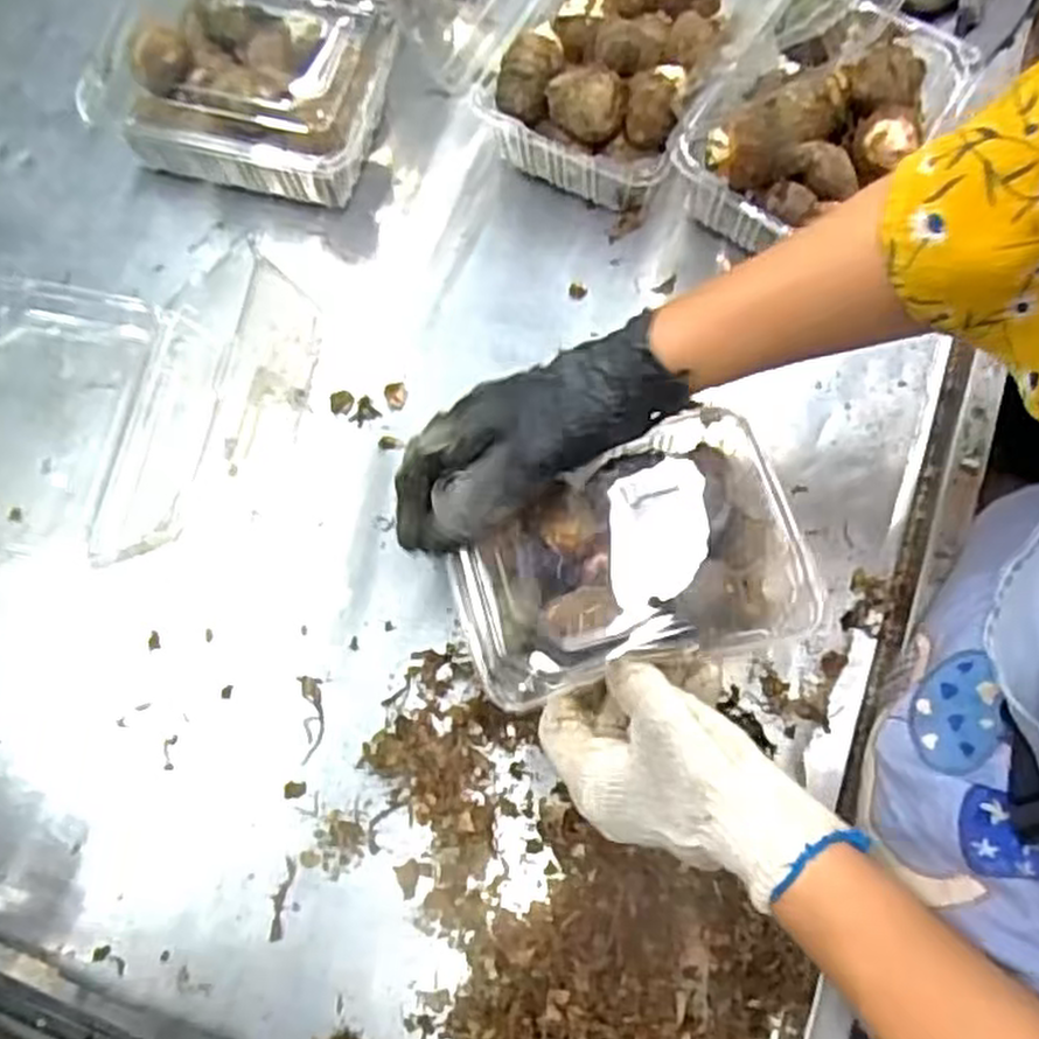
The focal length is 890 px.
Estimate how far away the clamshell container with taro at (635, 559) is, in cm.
44.9
